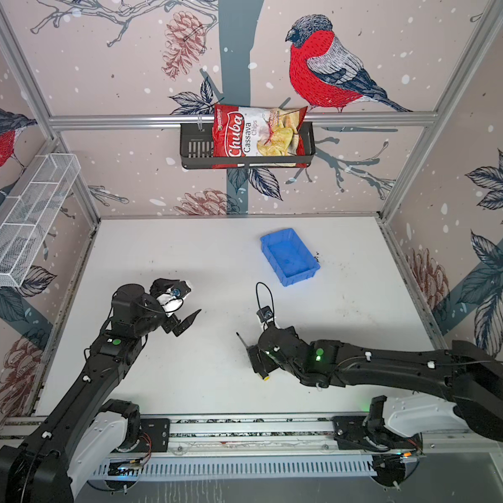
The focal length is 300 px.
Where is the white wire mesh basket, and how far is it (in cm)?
(4, 260), 70.8 cm
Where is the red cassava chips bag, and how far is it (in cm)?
(237, 130), 89.2 cm
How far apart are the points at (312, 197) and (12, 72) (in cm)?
104.4
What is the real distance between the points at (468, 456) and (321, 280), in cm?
56.9
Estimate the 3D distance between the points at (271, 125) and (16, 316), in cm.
88.0
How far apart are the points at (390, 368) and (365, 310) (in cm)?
50.6
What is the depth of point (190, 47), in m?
0.82
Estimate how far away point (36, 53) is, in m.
0.81
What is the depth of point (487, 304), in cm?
79.0
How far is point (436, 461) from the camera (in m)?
0.72
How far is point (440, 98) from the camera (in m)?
0.91
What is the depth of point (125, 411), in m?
0.65
